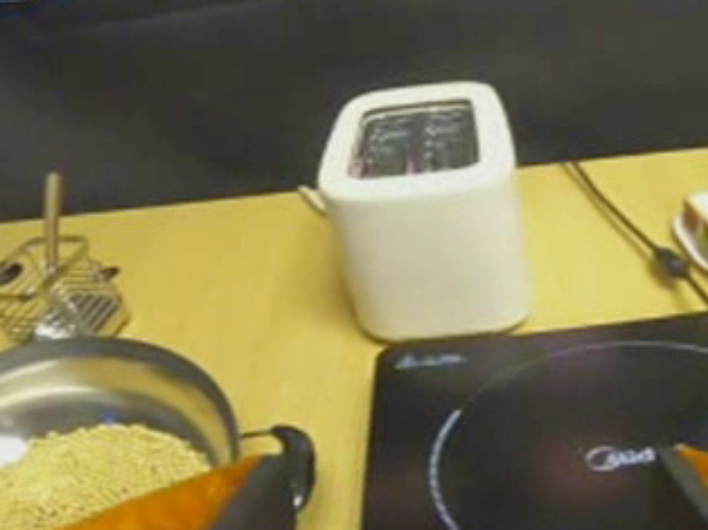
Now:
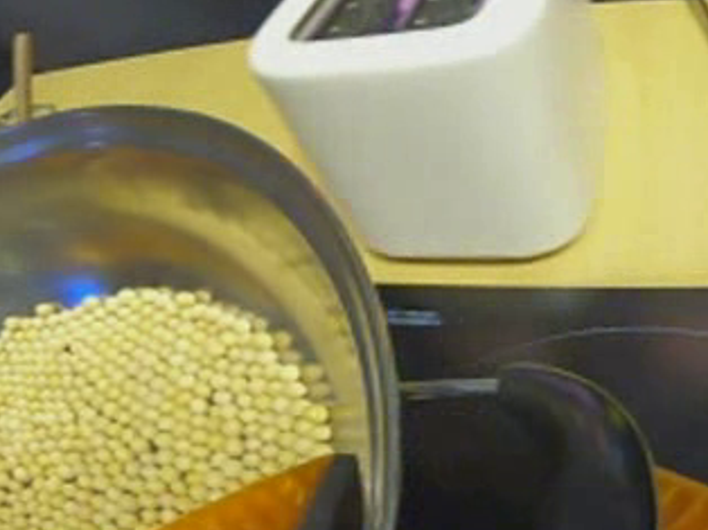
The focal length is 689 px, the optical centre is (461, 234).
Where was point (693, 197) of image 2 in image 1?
[594, 291]
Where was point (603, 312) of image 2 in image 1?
[561, 341]
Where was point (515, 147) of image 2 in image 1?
[499, 248]
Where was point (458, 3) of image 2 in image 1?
[450, 156]
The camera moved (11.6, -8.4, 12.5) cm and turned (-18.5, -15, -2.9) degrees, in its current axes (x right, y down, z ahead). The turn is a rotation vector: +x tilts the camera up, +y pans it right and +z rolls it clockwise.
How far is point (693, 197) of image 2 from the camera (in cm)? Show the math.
Match in image 1: (594, 291)
Lens distortion: too large to triangulate
Depth ≈ 33.8 cm
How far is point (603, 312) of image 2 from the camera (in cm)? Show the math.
Match in image 1: (561, 341)
Lens distortion: too large to triangulate
Depth ≈ 25.4 cm
